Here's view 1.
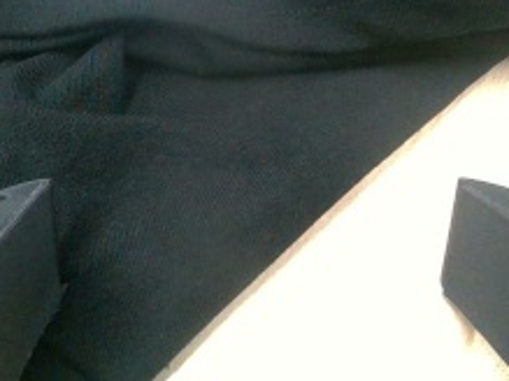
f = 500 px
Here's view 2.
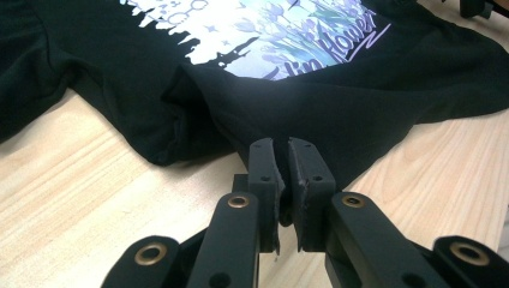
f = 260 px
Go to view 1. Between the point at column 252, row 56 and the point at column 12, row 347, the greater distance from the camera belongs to the point at column 252, row 56.
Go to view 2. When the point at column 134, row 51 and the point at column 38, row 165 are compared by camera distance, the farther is the point at column 134, row 51.
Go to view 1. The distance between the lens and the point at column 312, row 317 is 9cm.
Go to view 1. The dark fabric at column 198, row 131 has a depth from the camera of 10cm.
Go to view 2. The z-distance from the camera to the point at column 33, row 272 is 12cm.
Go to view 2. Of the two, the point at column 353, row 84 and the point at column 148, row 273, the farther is the point at column 353, row 84.
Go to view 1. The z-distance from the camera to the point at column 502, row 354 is 8cm.
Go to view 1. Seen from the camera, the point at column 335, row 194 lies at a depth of 10cm.
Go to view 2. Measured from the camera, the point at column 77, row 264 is 12cm away.
